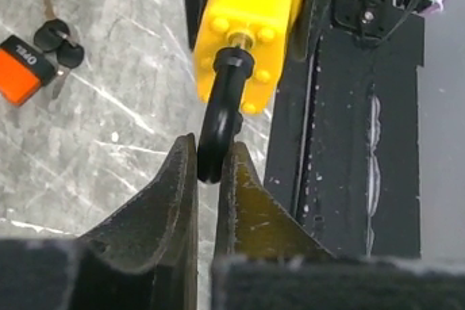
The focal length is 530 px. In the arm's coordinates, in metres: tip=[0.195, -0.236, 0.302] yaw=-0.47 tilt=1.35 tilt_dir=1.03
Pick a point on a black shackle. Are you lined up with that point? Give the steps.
Black shackle: at (219, 118)
Where the gripper would land if lowered straight down: (217, 153)
Offset right in the image ≈ -0.005 m
Offset up in the image ≈ 0.002 m
Image right, in the arm's axes = (cos(yaw), sin(yaw)) = (cos(-0.47), sin(-0.47)) = (0.892, -0.453)
Image up, in the arm's axes = (-sin(yaw), cos(yaw)) = (0.453, 0.892)
Move = offset right × image right + offset up × image up = -0.005 × (0.892, -0.453) + 0.002 × (0.453, 0.892) = (-0.004, 0.004) m
Target = tip + move = (0.195, -0.236) + (-0.004, 0.004) = (0.191, -0.232) m
Distance to move = √((-0.004)² + 0.004²) = 0.006 m
Lined up (within 0.02 m)? 0.006 < 0.02, so yes
